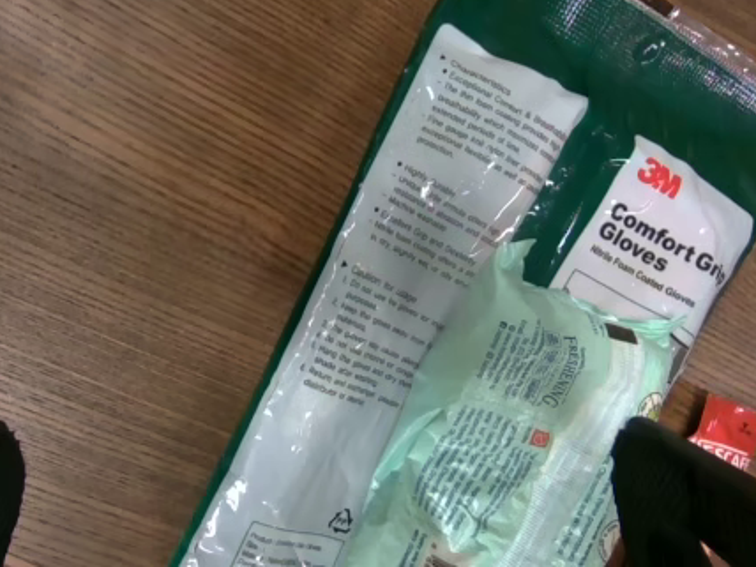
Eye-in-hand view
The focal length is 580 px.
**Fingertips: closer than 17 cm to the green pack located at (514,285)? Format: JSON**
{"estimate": true}

